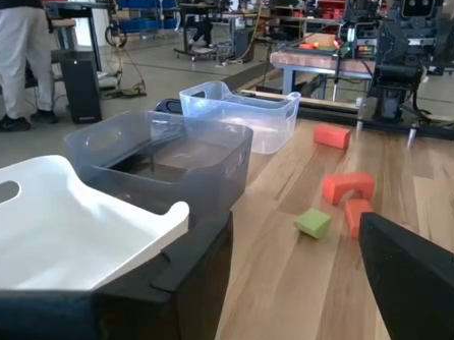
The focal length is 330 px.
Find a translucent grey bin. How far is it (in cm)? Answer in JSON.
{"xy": [160, 159], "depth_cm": 52.1}
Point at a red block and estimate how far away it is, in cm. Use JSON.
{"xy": [343, 182], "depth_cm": 43.0}
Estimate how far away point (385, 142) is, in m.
0.645
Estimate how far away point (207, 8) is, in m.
4.164
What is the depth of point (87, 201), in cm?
33.7
